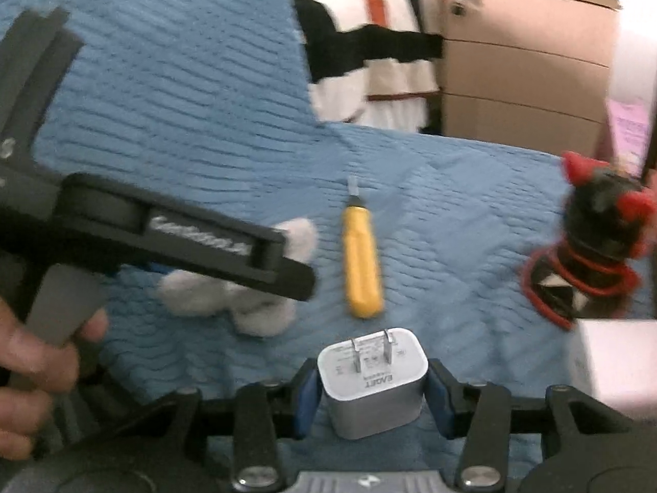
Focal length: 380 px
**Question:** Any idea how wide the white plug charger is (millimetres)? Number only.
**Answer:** 34

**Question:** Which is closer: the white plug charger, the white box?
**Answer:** white plug charger

